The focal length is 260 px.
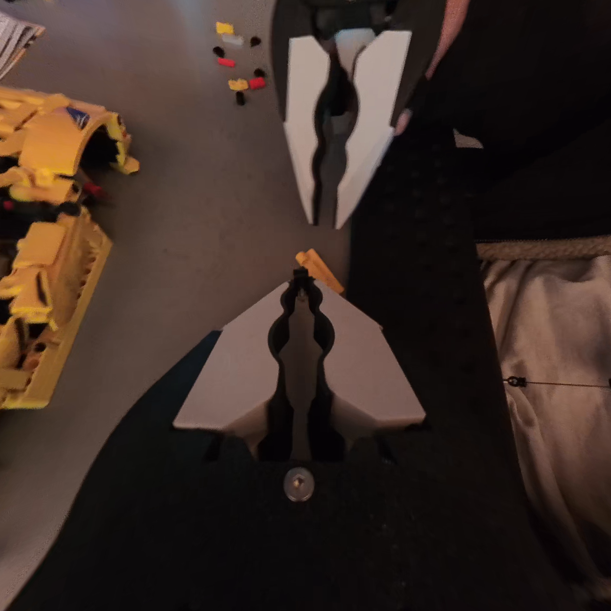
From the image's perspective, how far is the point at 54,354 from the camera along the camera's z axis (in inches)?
5.16

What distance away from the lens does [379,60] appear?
0.136 meters

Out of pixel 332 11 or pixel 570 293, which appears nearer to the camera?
pixel 332 11

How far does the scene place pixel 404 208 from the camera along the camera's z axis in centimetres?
20.0

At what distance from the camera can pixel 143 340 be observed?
15.1 centimetres

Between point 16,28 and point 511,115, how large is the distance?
441 millimetres

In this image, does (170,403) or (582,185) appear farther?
(582,185)

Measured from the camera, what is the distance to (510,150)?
0.257 metres

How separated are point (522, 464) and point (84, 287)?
29.9cm

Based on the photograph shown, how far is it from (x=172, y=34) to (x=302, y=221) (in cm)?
25.8

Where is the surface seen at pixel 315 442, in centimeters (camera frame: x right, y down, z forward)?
(0.6, 7.8, 14.6)

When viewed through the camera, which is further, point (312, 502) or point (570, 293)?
point (570, 293)

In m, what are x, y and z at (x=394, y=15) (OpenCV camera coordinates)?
(0.045, -0.146, 0.129)

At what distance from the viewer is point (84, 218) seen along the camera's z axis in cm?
14.5

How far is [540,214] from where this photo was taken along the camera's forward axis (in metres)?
0.220

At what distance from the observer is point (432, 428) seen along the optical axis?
0.209ft

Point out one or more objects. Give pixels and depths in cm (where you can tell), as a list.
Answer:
- large yellow lego model [49,231]: 12.5 cm
- small yellow sub-assembly [320,270]

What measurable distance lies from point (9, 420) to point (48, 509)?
4.7 centimetres
